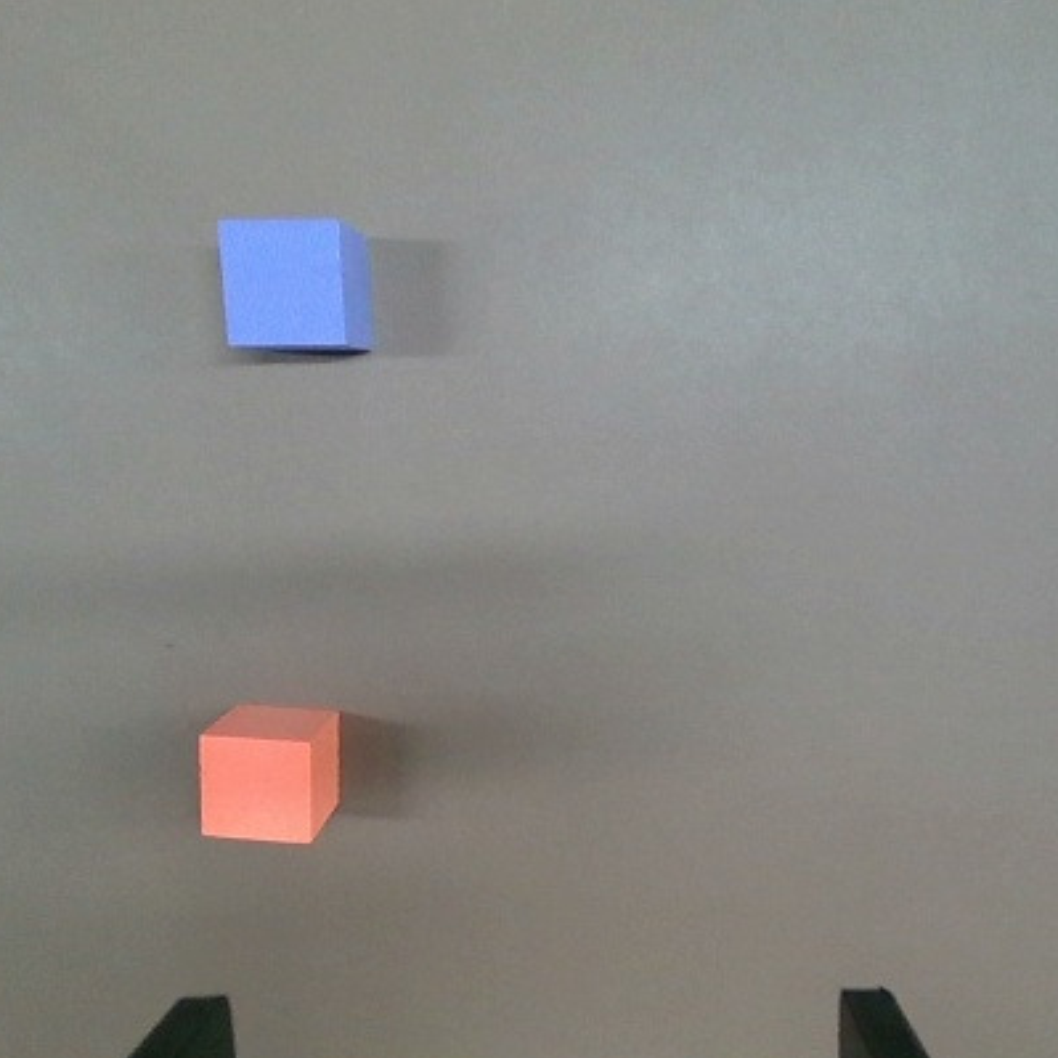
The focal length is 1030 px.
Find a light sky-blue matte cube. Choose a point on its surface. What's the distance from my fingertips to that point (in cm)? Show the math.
Where the fingertips would meet: at (538, 1008), depth ≈ 16.4 cm
Light sky-blue matte cube: at (295, 274), depth ≈ 50.3 cm
Forward = object depth - fingertip depth = 50.3 - 16.4 = 33.9 cm
Right of the fingertips ≈ -14.2 cm
Down from the fingertips ≈ -23.7 cm
Distance = √(forward² + right² + down²) = √(33.9² + (-14.2)² + (-23.7)²) = 43.7 cm
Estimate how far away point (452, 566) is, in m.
0.599
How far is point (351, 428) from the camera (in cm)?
58.0
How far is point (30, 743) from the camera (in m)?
0.628
